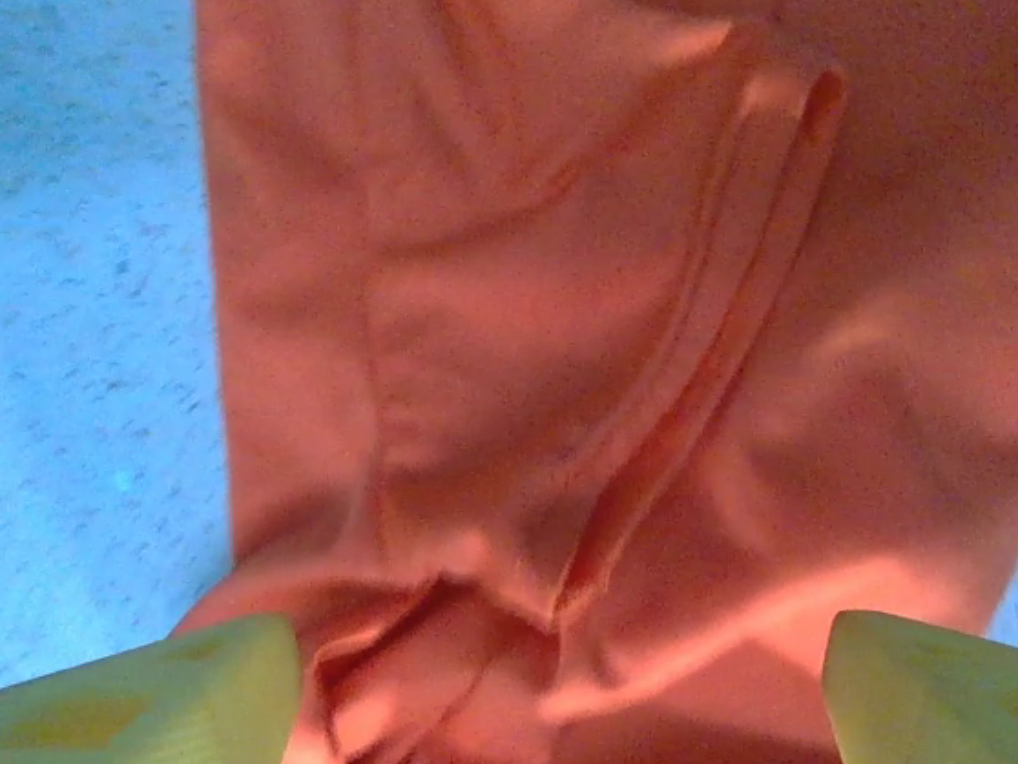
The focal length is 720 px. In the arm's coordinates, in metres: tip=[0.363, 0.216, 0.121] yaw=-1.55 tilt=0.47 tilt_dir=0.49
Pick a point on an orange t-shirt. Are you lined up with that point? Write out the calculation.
Orange t-shirt: pixel (654, 268)
Going straight down, the gripper lands at: (624, 532)
Offset right in the image ≈ 0.004 m
Offset up in the image ≈ 0.059 m
Image right, in the arm's axes = (cos(yaw), sin(yaw)) = (cos(-1.55), sin(-1.55)) = (0.021, -1.000)
Image up, in the arm's axes = (-sin(yaw), cos(yaw)) = (1.000, 0.021)
Move = offset right * image right + offset up * image up = 0.004 * (0.021, -1.000) + 0.059 * (1.000, 0.021) = (0.059, -0.003) m
New position = tip + move = (0.363, 0.216) + (0.059, -0.003) = (0.422, 0.213) m
Length of the move = sqrt(0.059^2 + (-0.003)^2) = 0.059 m
Lined up (within 0.02 m)? 0.059 >= 0.02, so no
